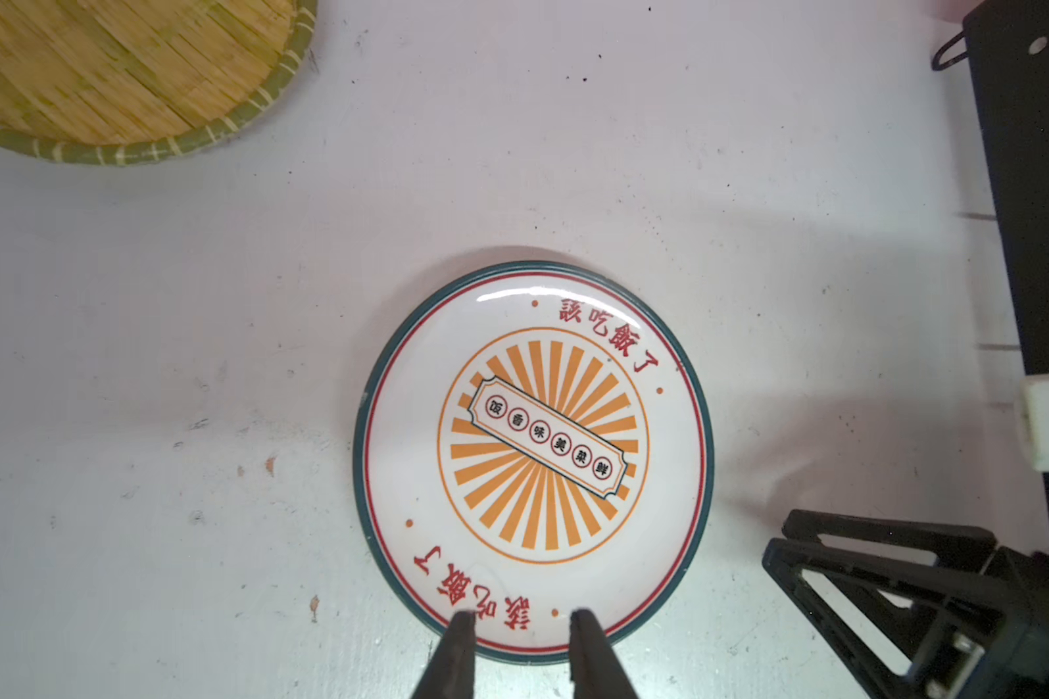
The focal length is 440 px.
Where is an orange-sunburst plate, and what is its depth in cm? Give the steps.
Position in the image: (533, 450)
Endpoints: (354, 462), (711, 462)
Size in pixels = 711 − 354 = 357 px
Actual size ≈ 18.2 cm
Distance from the camera = focal length × actual size / size in pixels = 440 × 18.2 / 357 = 22.4 cm
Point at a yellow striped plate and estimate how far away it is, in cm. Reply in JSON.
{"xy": [93, 67], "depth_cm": 19.8}
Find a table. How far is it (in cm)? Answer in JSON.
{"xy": [93, 409], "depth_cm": 19.0}
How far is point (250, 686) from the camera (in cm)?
19.0
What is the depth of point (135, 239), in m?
0.202
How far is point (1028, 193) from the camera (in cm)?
27.6
